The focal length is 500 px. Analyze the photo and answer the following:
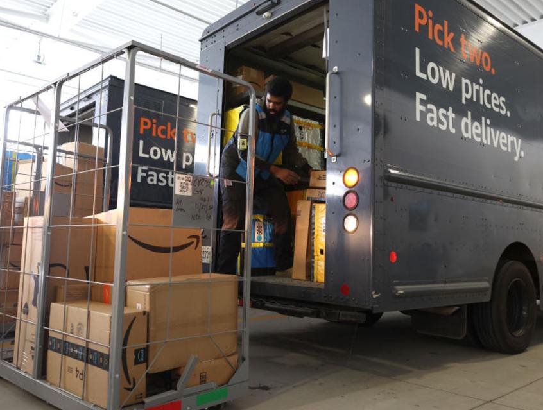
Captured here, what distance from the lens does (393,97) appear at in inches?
136

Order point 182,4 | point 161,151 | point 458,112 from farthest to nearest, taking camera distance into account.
point 182,4 → point 161,151 → point 458,112

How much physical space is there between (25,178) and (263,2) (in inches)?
107

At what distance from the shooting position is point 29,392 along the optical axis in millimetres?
3187

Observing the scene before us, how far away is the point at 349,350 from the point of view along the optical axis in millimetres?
4841

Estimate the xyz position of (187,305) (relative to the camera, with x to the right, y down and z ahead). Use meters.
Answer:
(-0.47, 0.57, 2.85)

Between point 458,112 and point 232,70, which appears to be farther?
point 232,70

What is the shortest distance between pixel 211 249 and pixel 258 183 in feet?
5.86

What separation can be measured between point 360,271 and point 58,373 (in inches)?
75.8

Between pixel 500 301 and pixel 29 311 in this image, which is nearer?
pixel 29 311

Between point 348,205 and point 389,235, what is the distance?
13.6 inches

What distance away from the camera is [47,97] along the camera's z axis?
1311 centimetres

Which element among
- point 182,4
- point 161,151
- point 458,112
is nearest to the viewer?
point 458,112

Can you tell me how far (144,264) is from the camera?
301 cm

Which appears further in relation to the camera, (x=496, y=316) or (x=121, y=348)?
(x=496, y=316)

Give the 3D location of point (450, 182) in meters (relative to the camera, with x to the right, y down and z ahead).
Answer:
(1.41, -0.18, 3.89)

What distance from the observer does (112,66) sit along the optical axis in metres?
15.2

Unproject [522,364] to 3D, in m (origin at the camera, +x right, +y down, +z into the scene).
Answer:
(2.21, 1.40, 4.37)

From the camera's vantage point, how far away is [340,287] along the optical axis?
341cm

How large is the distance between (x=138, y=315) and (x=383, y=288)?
62.3 inches

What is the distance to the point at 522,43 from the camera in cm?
489

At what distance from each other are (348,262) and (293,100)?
3067mm

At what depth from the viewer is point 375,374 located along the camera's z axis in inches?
156
